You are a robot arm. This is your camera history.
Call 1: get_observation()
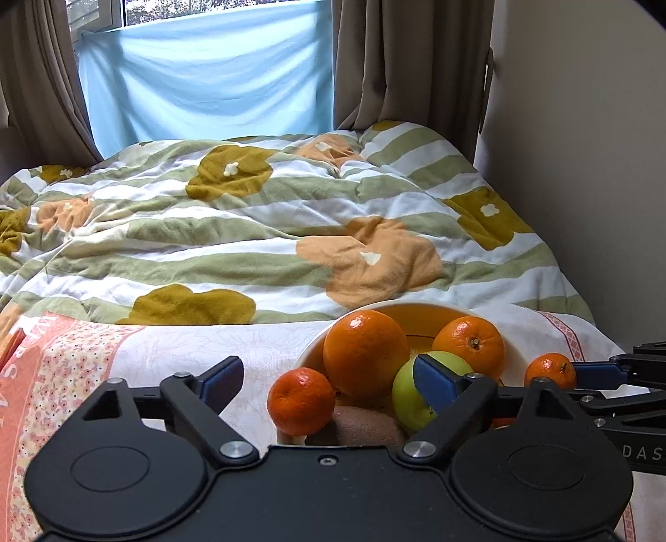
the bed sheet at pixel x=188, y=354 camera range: 0.250 m.
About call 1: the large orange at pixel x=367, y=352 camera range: 0.194 m.
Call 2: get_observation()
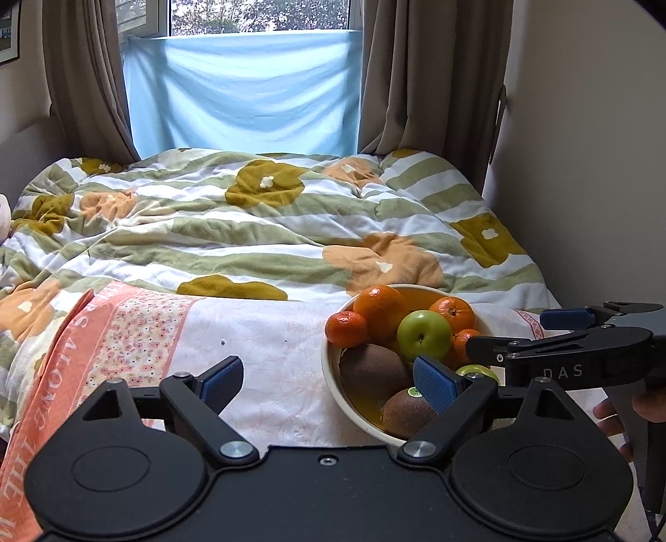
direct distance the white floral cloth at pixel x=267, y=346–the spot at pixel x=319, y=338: 0.059 m.
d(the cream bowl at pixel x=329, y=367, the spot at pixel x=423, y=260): 0.514 m.
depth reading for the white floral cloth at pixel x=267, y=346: 0.333 m.
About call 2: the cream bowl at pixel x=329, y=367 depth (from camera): 0.279 m.
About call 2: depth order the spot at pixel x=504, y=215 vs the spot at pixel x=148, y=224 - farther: The spot at pixel x=504, y=215.
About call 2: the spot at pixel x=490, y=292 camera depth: 0.649 m.
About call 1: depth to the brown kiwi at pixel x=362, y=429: 0.170 m.
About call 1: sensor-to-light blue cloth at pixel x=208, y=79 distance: 1.033 m.
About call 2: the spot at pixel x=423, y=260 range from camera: 0.718 m.
